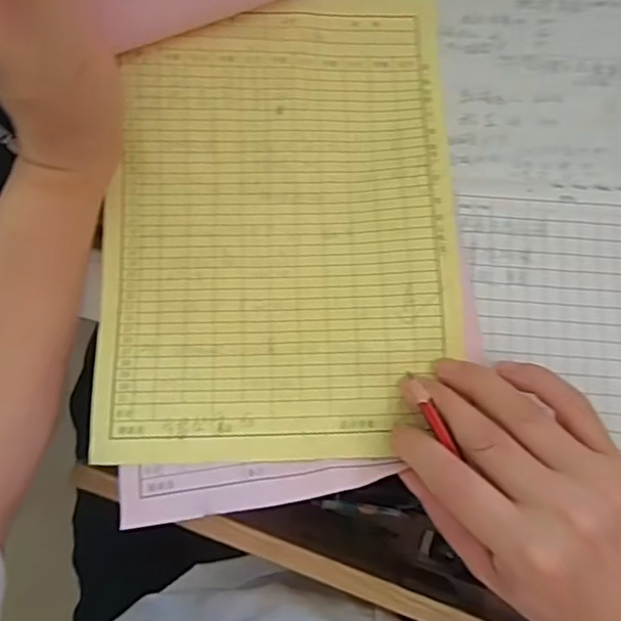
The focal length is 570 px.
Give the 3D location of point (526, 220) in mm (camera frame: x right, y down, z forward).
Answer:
(119, -51, 321)

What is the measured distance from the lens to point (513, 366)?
0.963ft

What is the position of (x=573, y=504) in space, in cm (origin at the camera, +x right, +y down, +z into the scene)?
(10.8, 7.9, 25.4)

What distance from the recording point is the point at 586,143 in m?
0.331

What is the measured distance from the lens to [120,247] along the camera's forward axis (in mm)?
315

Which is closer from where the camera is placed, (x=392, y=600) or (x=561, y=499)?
(x=561, y=499)

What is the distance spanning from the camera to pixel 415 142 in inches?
12.87

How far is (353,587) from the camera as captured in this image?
35.9 cm

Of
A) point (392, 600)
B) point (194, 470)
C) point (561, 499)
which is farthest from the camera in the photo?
point (392, 600)

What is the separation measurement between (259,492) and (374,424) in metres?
0.069

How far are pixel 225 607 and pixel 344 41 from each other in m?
0.349

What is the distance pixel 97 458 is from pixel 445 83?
0.287 m

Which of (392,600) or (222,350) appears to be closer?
(222,350)

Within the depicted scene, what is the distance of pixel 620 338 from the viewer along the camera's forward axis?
31.5 centimetres

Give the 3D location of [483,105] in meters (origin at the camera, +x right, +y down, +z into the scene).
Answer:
(0.103, -0.123, 0.337)

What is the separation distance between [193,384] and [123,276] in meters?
0.071

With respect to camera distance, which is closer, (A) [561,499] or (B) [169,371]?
(A) [561,499]

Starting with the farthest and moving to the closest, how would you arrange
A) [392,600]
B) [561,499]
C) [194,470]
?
[392,600]
[194,470]
[561,499]

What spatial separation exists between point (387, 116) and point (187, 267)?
0.146m

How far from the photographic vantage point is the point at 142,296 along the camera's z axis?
0.315 metres

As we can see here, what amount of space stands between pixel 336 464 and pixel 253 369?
65 millimetres

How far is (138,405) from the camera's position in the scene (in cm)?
30.3

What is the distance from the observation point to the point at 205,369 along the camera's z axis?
0.312m
